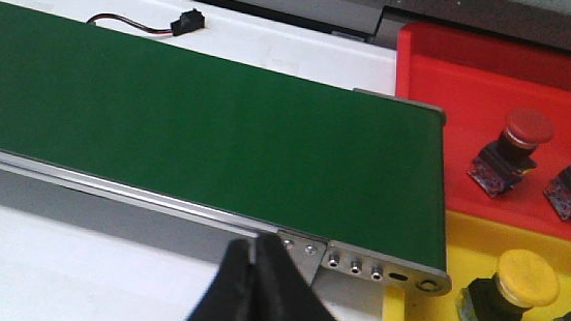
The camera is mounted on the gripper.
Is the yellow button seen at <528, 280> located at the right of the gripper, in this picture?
yes
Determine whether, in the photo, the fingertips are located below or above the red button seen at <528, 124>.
below
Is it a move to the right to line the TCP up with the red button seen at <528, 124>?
yes
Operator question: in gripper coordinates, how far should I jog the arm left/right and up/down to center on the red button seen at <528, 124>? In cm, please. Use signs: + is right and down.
(21.7, 6.3)
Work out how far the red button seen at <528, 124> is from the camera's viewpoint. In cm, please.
41.0
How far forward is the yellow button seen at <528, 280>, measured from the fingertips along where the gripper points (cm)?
17.0
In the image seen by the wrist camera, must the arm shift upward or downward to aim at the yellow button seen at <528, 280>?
down
